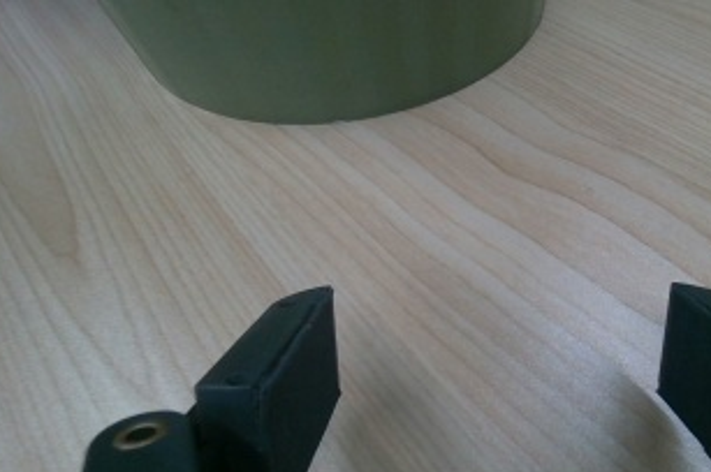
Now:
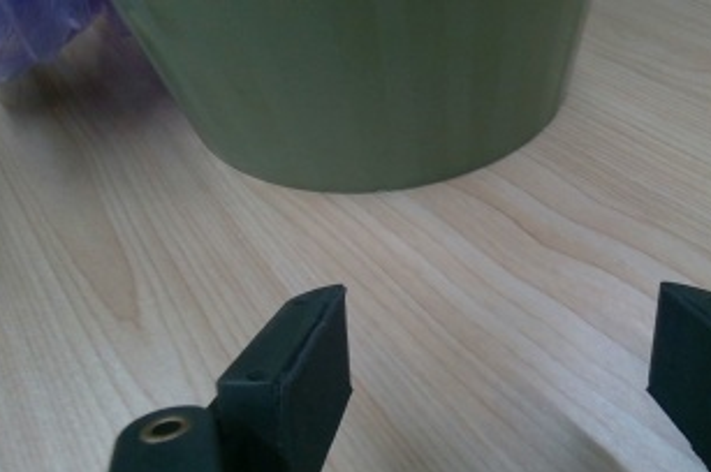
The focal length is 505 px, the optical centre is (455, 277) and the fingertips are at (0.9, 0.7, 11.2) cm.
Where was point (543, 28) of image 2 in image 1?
out of view
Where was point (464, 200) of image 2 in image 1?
[425, 129]
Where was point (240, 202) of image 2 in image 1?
[188, 135]
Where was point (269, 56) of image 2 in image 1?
out of view
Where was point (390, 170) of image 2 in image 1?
[345, 100]
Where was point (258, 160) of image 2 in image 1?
[205, 92]
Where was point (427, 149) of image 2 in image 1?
[382, 73]
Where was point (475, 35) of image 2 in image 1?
out of view
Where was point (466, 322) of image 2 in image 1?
[421, 253]
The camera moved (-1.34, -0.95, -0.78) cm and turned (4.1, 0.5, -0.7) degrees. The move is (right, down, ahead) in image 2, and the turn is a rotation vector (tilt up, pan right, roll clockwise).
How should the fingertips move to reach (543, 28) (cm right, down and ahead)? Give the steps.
Same point in image 1: out of view, so can't triangulate
Depth ≈ 15.3 cm
Right of the camera = (x - centre x) · depth / focal length = (543 - 455) · 15.3 / 505 = 2.7 cm
Down from the camera = (y - centre y) · depth / focal length = (28 - 277) · 15.3 / 505 = -7.5 cm
Offset = (right, down, depth) - fingertips = (2.7, -7.5, 15.3) - (0.9, 0.7, 11.2) = (1.8, -8.2, 4.1) cm
Between the fingers? no
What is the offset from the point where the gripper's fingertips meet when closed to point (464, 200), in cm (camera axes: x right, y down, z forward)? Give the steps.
Same point in image 1: (425, 129)
Lens distortion: small
Corrected for the turn = (425, 129) rotated by (-4.1, -0.5, 0.7) degrees = (423, 167)
Parallax in x = 423 - 464 = -41 px
Pixels from centre = 423 - 455 = -32 px
Depth = (focal length · move right - pixels from centre · move ahead) / parallax = (505 · (-1.34) - (-32) · (-0.78)) / (-41) = (-676.7 - 24.96) / (-41) = -701.66 / (-41) = 17.1 cm
Right of the camera = (x - centre x) · depth / focal length = (464 - 455) · 17.1 / 505 = 0.3 cm
Down from the camera = (y - centre y) · depth / focal length = (200 - 277) · 17.1 / 505 = -2.6 cm
Offset = (right, down, depth) - fingertips = (0.3, -2.6, 17.1) - (0.9, 0.7, 11.2) = (-0.6, -3.3, 5.9) cm
Between the fingers? no
